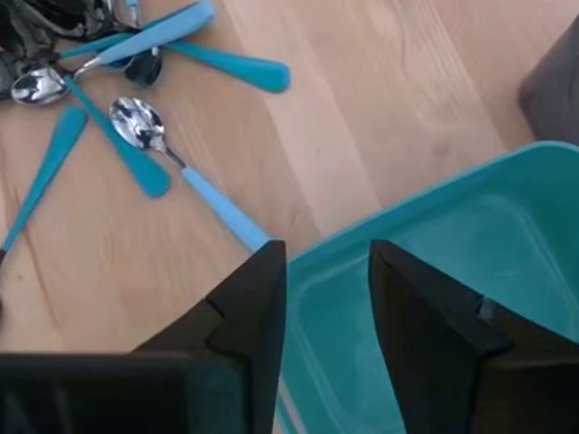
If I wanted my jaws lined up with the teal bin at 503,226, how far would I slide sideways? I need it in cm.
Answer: Right 13.6 centimetres
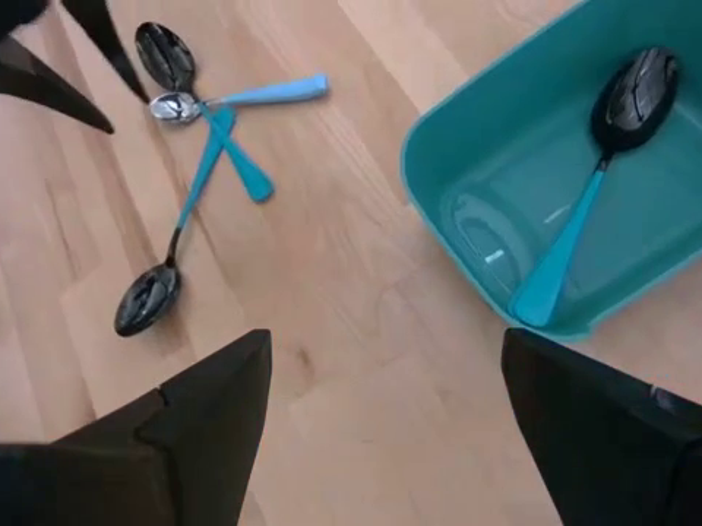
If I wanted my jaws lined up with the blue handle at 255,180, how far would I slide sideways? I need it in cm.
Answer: Left 7.8 centimetres
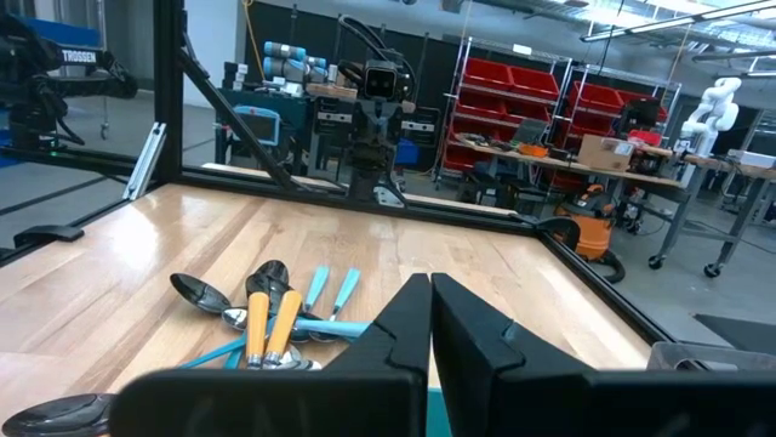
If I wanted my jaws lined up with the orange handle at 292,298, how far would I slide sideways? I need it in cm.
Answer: Left 10.8 centimetres
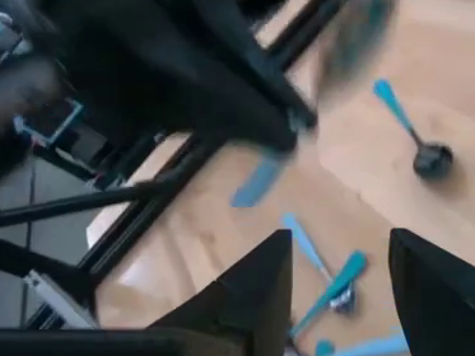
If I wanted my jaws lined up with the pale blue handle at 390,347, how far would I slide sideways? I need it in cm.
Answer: Right 6.7 centimetres
